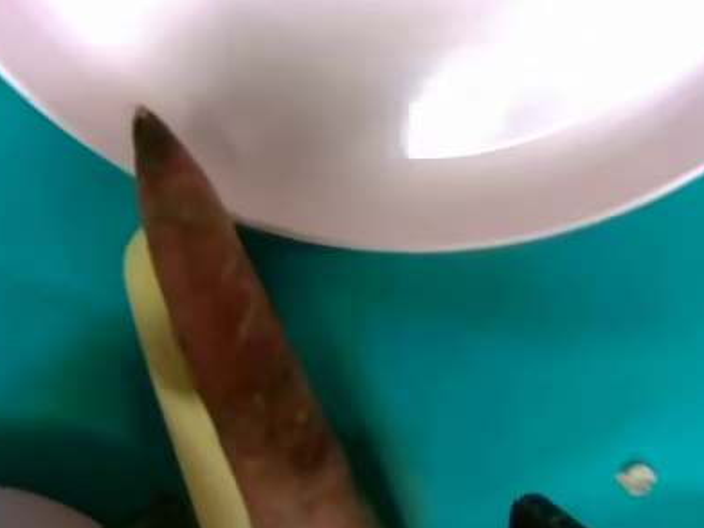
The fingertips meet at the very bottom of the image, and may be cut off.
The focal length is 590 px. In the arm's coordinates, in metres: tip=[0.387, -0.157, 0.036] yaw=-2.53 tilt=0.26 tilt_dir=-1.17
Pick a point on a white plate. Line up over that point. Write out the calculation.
White plate: at (497, 110)
Spot straight below the gripper: (344, 494)
Error right in the image ≈ 0.030 m
Error up in the image ≈ 0.068 m
Image right, in the arm's axes = (cos(yaw), sin(yaw)) = (cos(-2.53), sin(-2.53)) = (-0.819, -0.574)
Image up, in the arm's axes = (-sin(yaw), cos(yaw)) = (0.574, -0.819)
Move = error right × image right + error up × image up = 0.030 × (-0.819, -0.574) + 0.068 × (0.574, -0.819) = (0.014, -0.073) m
Goal = tip + move = (0.387, -0.157) + (0.014, -0.073) = (0.401, -0.230) m
Distance to move = √(0.014² + (-0.073)²) = 0.074 m
Lined up to begin with (within 0.02 m)? 0.074 ≥ 0.02, so no
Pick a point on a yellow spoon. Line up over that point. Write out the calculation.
Yellow spoon: at (198, 473)
Spot straight below the gripper: (344, 494)
Error right in the image ≈ -0.028 m
Error up in the image ≈ -0.002 m
Image right, in the arm's axes = (cos(yaw), sin(yaw)) = (cos(-2.53), sin(-2.53)) = (-0.819, -0.574)
Image up, in the arm's axes = (-sin(yaw), cos(yaw)) = (0.574, -0.819)
Move = error right × image right + error up × image up = -0.028 × (-0.819, -0.574) + (-0.002) × (0.574, -0.819) = (0.022, 0.018) m
Goal = tip + move = (0.387, -0.157) + (0.022, 0.018) = (0.409, -0.139) m
Distance to move = √(0.022² + 0.018²) = 0.028 m
Lined up to begin with (within 0.02 m)? 0.028 ≥ 0.02, so no
